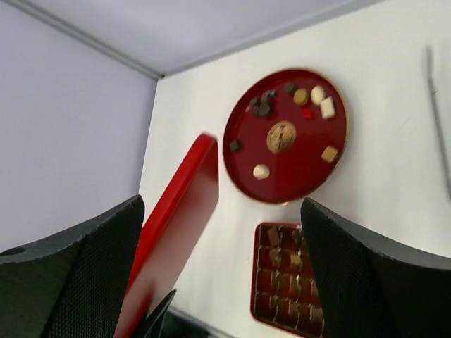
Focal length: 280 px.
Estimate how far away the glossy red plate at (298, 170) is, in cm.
59.0
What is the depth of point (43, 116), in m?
0.742
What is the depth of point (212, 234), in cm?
68.5
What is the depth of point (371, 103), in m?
0.501
